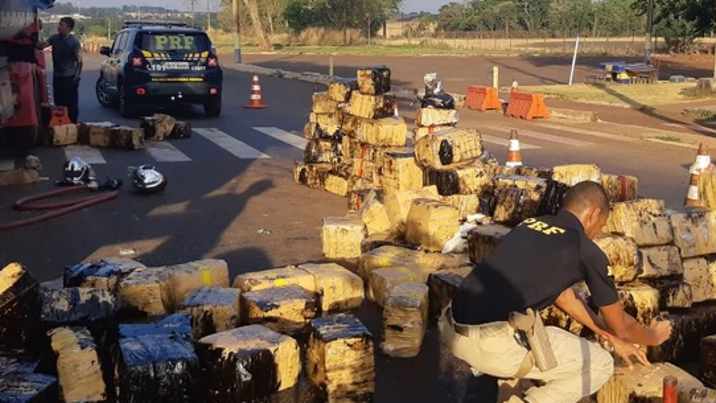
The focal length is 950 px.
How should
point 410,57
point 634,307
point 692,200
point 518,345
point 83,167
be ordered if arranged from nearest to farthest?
point 518,345 → point 634,307 → point 692,200 → point 83,167 → point 410,57

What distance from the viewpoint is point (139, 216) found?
1063 centimetres

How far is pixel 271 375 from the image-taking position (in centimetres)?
545

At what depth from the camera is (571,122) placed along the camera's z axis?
20.3 meters

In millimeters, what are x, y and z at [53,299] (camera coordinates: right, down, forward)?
(-1829, 589, 5937)

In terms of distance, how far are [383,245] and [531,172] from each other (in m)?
1.40

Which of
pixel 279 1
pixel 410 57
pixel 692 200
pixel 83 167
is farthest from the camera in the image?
pixel 279 1

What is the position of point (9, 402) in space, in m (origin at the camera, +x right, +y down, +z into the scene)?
(-1.69, 0.98, 4.81)

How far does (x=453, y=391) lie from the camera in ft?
18.4

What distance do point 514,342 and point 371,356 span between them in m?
1.09

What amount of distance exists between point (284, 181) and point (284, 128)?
19.7 ft

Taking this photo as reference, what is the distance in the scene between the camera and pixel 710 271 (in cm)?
643

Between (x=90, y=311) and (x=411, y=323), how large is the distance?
6.46 ft

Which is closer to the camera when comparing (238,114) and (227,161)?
(227,161)

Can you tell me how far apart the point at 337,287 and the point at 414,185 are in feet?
8.84

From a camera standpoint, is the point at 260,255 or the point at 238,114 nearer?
the point at 260,255

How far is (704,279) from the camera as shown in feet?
21.0

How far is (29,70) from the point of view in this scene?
13.7 meters

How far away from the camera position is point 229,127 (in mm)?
18816

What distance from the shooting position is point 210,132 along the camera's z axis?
58.8 ft

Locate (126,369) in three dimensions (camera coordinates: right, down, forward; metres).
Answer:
(-1.21, 0.88, 5.15)

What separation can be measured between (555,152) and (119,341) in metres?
10.7

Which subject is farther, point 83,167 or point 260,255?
point 83,167
